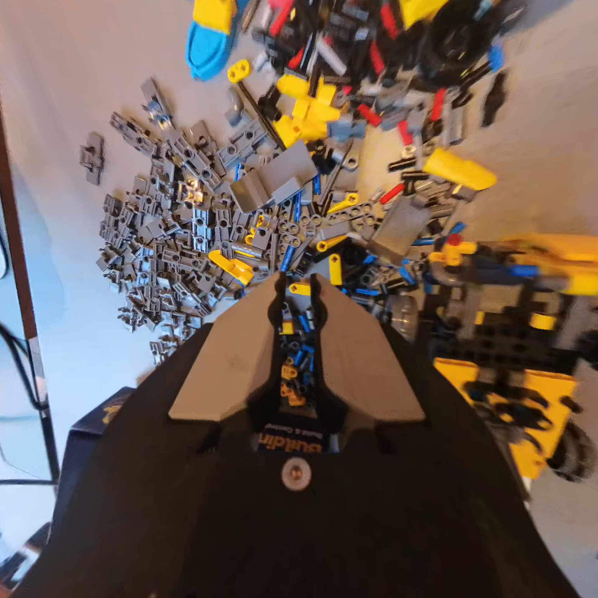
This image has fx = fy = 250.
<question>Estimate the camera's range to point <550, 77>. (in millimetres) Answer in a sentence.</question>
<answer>Point <550, 77> sits about 133 mm away.</answer>
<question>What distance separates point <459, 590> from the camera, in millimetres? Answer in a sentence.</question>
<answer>The depth is 37 mm.</answer>
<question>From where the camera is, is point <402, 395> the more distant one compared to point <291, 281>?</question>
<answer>No</answer>
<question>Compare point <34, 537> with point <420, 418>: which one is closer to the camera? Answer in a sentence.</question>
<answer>Point <420, 418> is nearer the lens.</answer>
